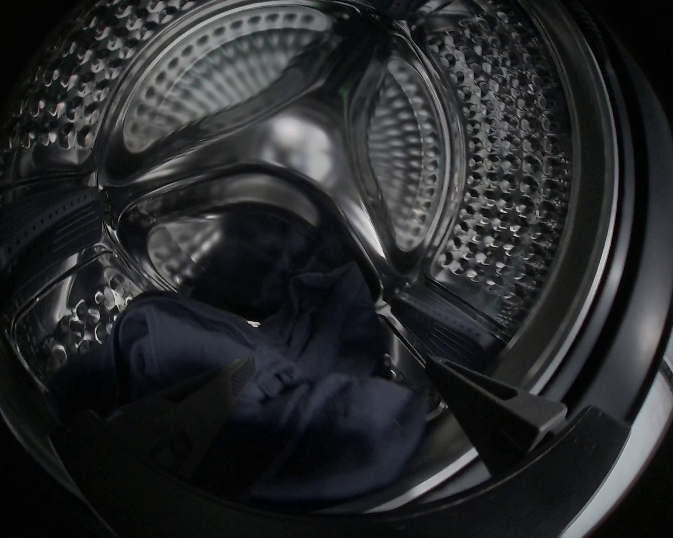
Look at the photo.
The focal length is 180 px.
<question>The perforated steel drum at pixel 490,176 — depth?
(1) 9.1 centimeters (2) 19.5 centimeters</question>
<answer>(2)</answer>
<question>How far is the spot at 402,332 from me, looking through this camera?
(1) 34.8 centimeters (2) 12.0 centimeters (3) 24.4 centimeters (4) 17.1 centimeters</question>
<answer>(3)</answer>
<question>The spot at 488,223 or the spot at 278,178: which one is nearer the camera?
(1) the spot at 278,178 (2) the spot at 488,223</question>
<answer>(1)</answer>
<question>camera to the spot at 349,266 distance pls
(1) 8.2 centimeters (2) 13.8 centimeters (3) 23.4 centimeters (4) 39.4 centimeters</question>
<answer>(3)</answer>
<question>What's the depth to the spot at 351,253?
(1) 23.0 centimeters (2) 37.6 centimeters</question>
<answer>(1)</answer>
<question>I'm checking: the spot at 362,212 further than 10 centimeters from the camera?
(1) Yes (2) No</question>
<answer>(1)</answer>
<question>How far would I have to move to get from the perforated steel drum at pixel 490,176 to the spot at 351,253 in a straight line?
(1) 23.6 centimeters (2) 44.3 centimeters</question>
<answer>(1)</answer>
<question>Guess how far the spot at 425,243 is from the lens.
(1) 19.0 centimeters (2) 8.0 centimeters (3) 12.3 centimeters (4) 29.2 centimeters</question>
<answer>(4)</answer>
